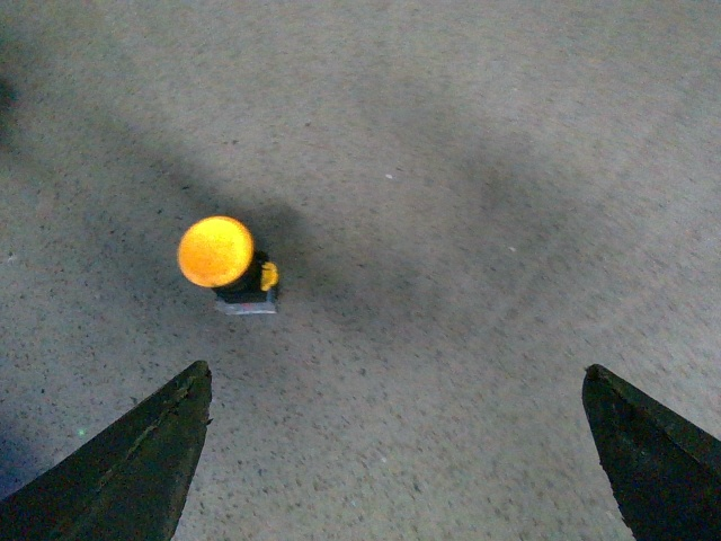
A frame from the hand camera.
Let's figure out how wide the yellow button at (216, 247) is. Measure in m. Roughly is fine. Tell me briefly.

Something like 0.04 m.

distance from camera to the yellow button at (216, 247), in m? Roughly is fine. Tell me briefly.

I'd say 0.23 m.

